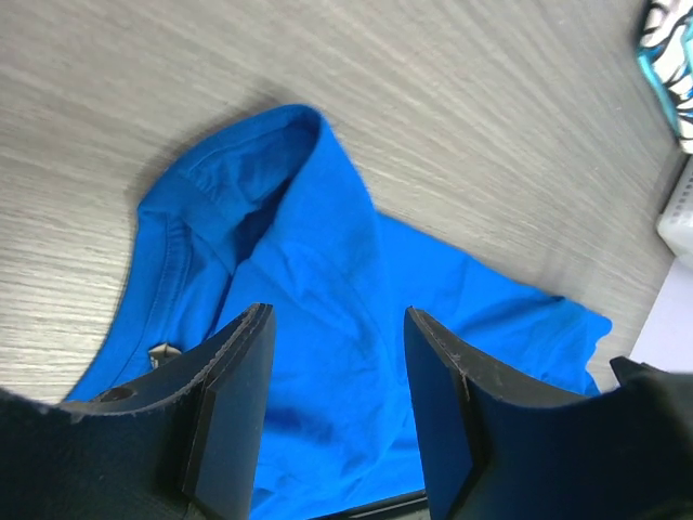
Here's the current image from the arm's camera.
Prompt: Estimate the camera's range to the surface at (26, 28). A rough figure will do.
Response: approximately 16 cm

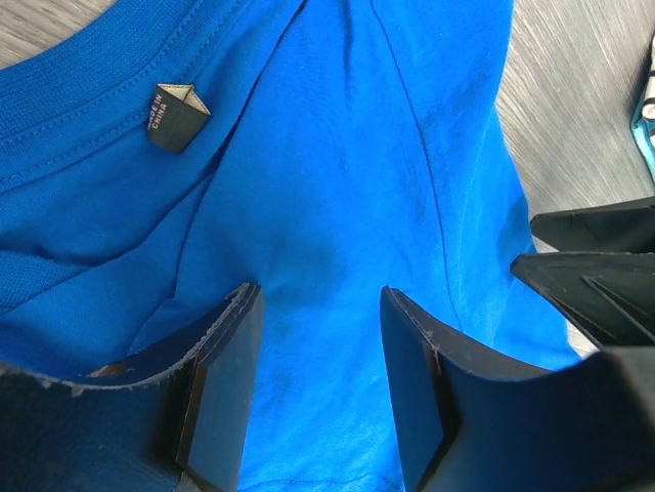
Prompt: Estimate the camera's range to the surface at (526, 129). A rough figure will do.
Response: approximately 25 cm

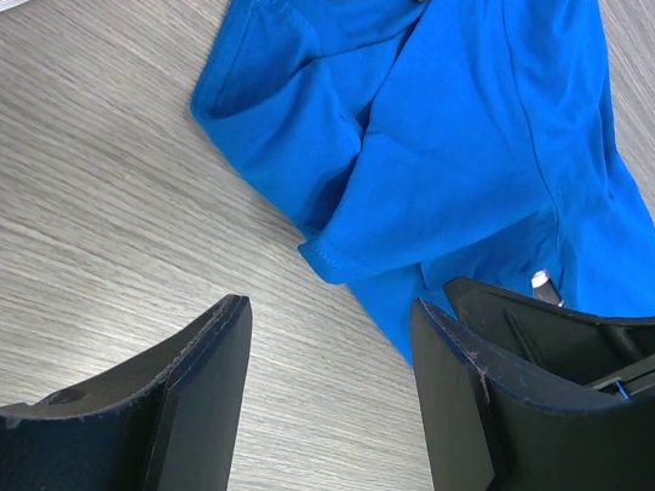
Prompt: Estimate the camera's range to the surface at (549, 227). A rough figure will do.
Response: approximately 31 cm

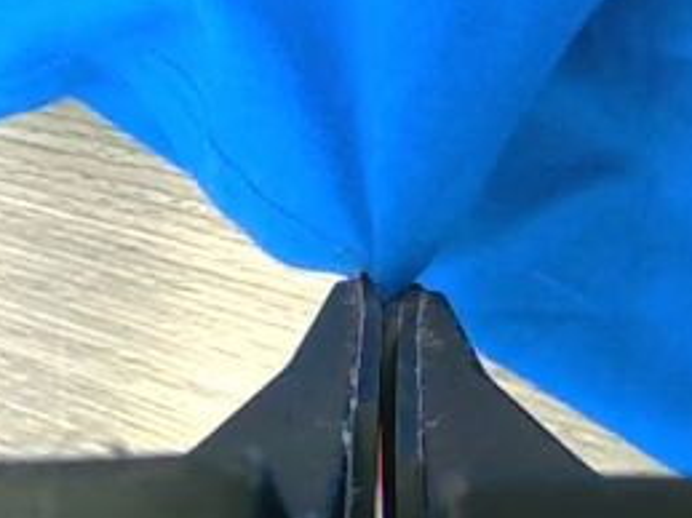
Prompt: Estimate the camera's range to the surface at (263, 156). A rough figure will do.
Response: approximately 16 cm

